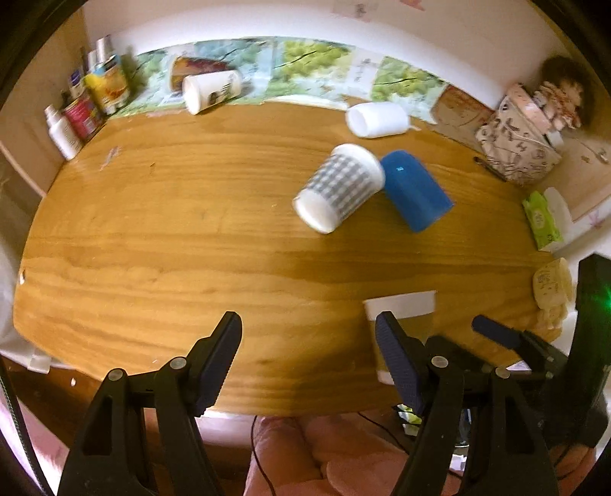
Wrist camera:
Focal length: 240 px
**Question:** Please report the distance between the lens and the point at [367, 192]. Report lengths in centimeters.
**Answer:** 23.5 centimeters.

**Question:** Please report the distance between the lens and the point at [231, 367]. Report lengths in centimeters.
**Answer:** 19.4 centimeters.

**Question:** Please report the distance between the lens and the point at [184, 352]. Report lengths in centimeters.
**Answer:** 19.1 centimeters.

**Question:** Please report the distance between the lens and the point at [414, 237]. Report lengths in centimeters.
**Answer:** 27.9 centimeters.

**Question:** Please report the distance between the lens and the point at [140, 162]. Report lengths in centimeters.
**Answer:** 25.8 centimeters.

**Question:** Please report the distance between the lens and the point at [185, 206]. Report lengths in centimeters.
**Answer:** 24.6 centimeters.

